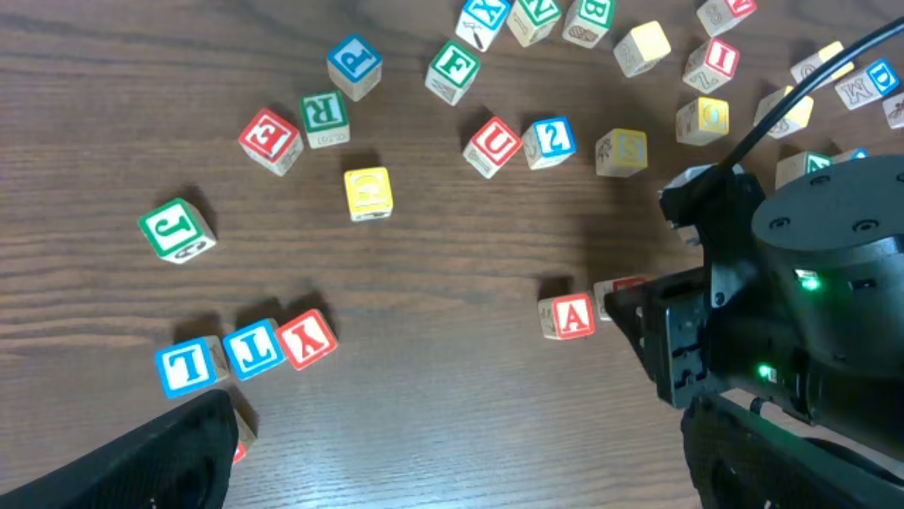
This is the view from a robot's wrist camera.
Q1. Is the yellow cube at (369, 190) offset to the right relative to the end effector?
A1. Nope

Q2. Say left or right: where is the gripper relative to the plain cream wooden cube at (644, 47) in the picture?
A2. left

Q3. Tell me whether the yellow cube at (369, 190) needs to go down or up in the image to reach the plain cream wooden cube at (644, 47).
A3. up

